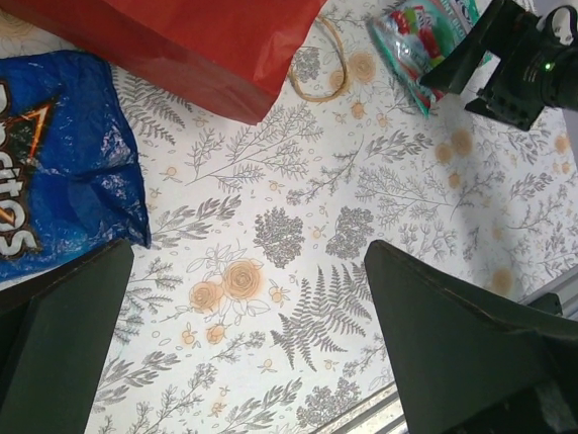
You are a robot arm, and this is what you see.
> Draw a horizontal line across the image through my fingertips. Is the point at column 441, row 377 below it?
yes
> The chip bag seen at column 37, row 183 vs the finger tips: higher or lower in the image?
higher
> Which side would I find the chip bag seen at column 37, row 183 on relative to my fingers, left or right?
left
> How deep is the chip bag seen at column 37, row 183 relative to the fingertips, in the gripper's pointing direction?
0.122 m
